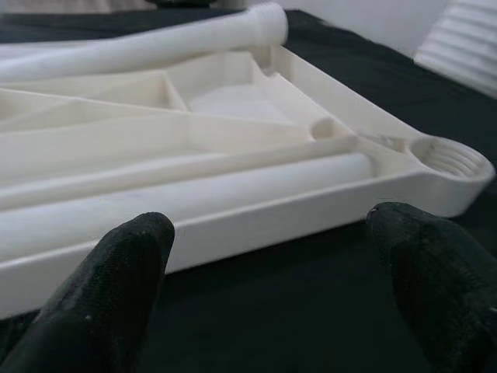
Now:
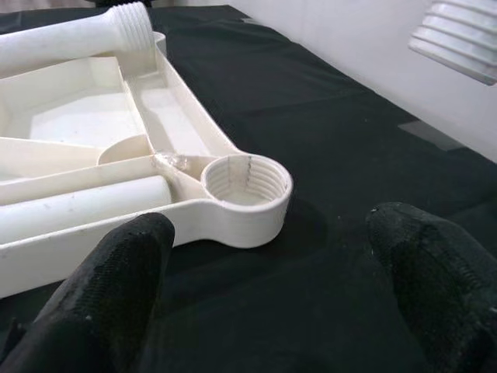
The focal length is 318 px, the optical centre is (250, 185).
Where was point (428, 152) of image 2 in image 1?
out of view
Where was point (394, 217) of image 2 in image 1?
on the gripper
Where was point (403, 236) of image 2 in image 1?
on the gripper
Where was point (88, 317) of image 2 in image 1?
on the gripper
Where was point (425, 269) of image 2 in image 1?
on the gripper
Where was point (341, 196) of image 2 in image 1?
hidden
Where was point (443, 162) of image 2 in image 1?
out of view
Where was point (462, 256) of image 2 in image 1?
on the gripper
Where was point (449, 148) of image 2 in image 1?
out of view
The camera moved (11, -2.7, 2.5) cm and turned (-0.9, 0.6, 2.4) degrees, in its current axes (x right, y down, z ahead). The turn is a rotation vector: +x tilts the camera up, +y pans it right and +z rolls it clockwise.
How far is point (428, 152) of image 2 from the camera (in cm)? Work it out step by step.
Match in image 1: out of view, so can't triangulate
Estimated depth ~ 32.1 cm
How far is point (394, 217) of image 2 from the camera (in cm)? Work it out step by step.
Match in image 1: it moves with the camera, so can't triangulate
Estimated depth ~ 8.9 cm
